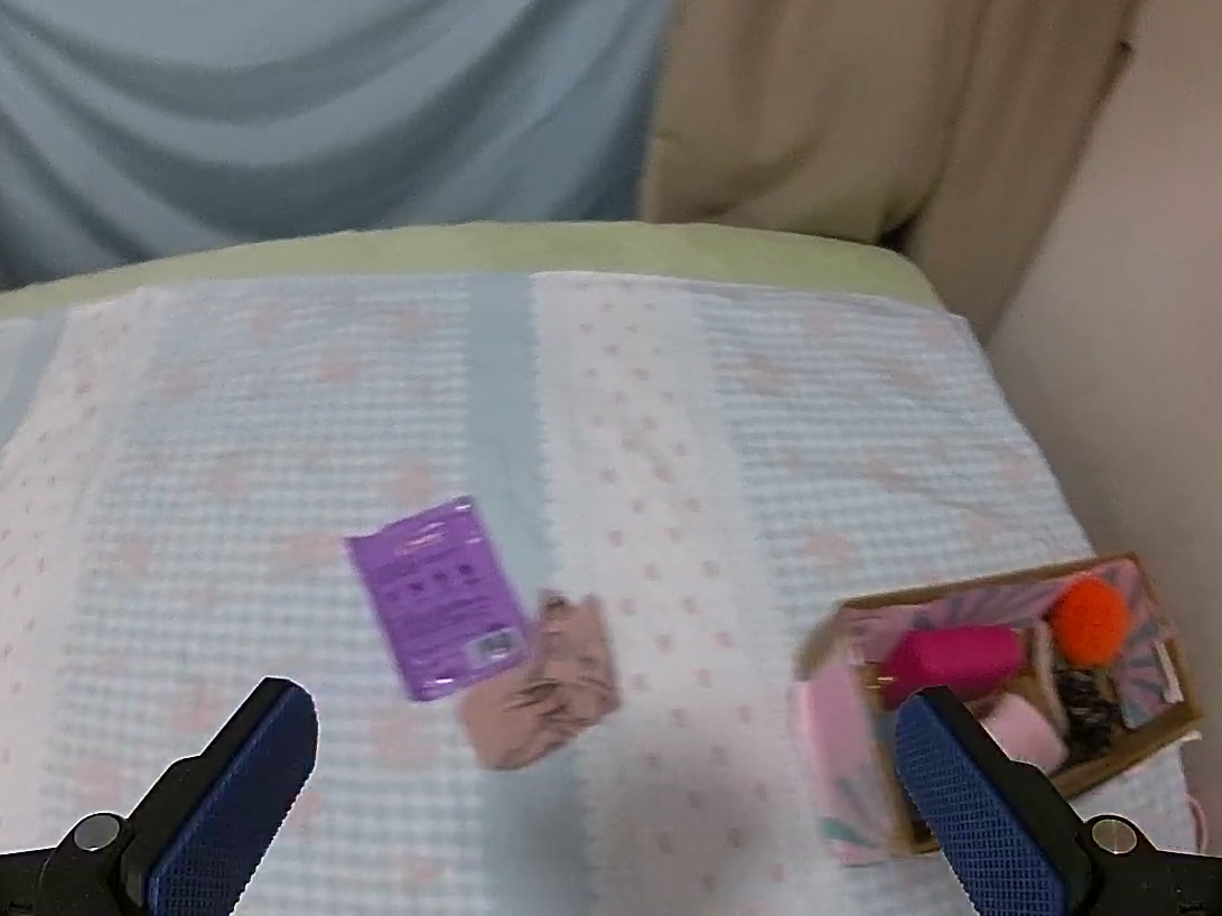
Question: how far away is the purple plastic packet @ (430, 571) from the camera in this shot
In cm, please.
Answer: 52.5 centimeters

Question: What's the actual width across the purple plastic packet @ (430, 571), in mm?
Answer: 103 millimeters

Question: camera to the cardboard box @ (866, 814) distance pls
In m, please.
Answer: 0.371 meters

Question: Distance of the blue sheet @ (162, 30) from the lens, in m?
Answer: 0.546 meters

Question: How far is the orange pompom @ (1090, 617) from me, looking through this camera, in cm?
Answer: 44.3 centimeters

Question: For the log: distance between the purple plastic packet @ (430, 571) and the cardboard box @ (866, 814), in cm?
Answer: 36.0 centimeters

